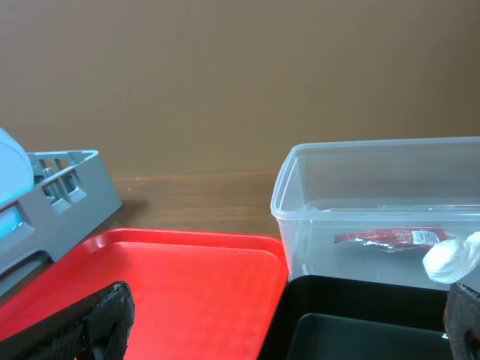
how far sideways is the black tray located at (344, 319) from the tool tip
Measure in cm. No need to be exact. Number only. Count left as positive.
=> -5
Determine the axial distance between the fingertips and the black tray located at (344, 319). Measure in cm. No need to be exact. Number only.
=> 15
